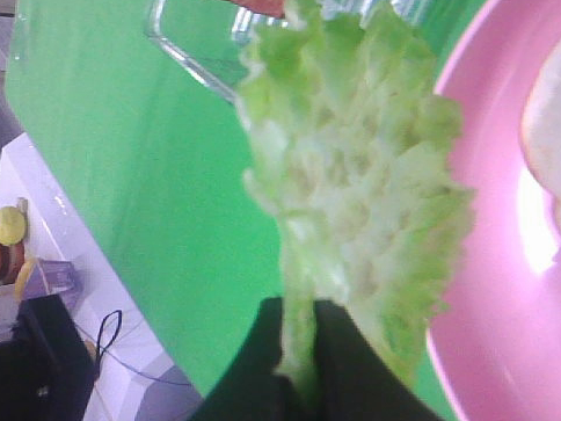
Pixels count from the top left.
[request] Give me the range from the camera to the point at (510, 300). (Unit: m)
[reply] 0.207 metres
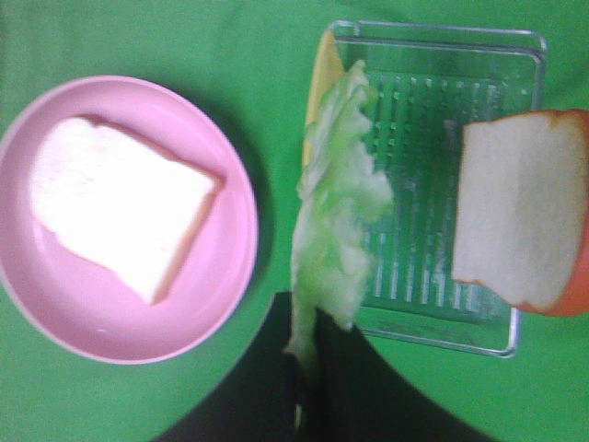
[request] Give me the range from the camera to the point at (516, 261). (Unit: m)
[reply] 0.240 metres
